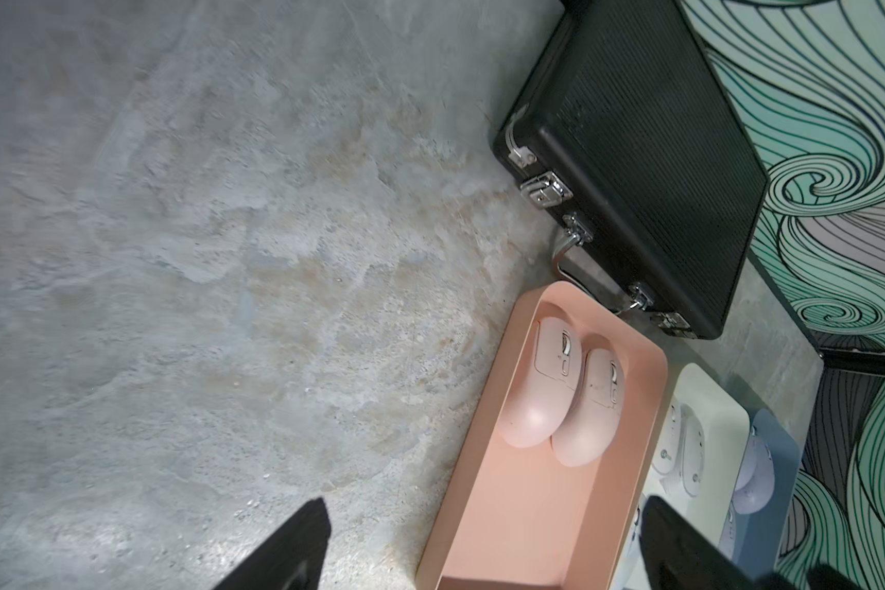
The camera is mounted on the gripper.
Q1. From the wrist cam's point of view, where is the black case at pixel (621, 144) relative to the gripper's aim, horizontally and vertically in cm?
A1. Right 11.0 cm, up 7.6 cm.

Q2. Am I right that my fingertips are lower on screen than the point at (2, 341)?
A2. Yes.

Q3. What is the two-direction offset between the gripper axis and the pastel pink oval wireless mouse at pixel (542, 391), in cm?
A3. Right 4.9 cm, down 9.4 cm.

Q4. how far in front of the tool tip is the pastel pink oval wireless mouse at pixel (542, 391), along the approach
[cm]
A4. 16.5 cm.

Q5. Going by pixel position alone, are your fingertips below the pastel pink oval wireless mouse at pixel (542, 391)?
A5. Yes.

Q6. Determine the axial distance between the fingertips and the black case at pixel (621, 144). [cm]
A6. 24.1 cm.

